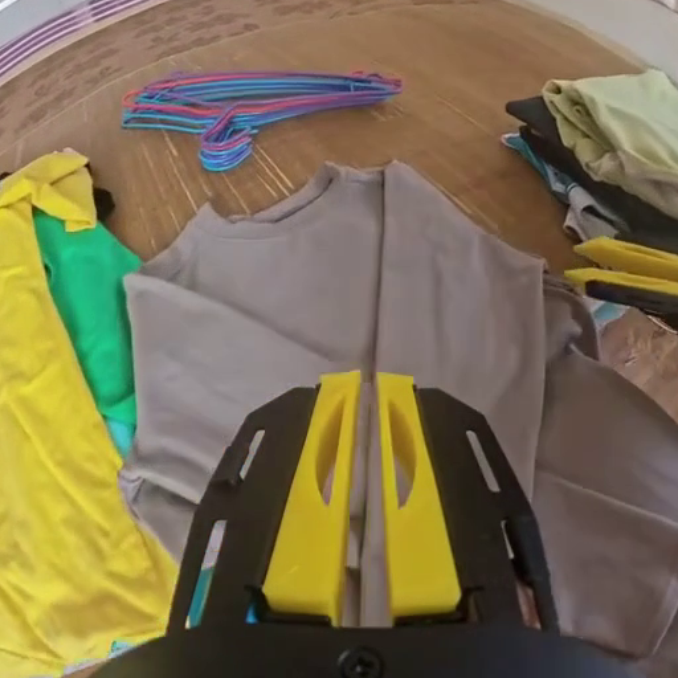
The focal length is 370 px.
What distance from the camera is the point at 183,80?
1.933 feet

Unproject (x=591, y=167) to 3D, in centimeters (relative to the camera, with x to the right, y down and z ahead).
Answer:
(30.9, -22.5, 38.0)

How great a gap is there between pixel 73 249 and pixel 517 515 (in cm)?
51.3

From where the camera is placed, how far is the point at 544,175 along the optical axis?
0.493 m

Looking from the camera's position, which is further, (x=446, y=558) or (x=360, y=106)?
(x=360, y=106)

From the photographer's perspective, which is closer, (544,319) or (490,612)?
(490,612)

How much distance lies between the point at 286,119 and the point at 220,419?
1.682ft

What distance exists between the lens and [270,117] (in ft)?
1.804

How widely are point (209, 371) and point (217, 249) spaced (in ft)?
0.500

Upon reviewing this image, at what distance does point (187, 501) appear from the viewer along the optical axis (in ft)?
0.883

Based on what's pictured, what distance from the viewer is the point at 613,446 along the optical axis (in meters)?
0.273

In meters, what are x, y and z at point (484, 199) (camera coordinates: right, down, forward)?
(0.191, -0.193, 0.467)

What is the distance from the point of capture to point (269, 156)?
523 mm

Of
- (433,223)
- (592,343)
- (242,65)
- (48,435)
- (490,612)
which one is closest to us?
(490,612)

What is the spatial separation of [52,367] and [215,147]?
1.107ft

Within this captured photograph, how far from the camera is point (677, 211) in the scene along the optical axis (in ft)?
1.009

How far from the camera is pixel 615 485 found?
0.254 meters

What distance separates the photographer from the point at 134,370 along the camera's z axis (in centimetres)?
31.4

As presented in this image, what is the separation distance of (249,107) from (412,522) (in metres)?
0.608

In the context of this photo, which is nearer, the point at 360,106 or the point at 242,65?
the point at 360,106

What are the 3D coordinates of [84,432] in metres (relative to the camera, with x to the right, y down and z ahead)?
(-0.236, 0.079, 0.295)

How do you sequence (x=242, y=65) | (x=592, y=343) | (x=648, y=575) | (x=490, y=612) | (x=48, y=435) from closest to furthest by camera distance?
(x=490, y=612)
(x=648, y=575)
(x=48, y=435)
(x=592, y=343)
(x=242, y=65)

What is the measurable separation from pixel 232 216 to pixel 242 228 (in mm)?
38
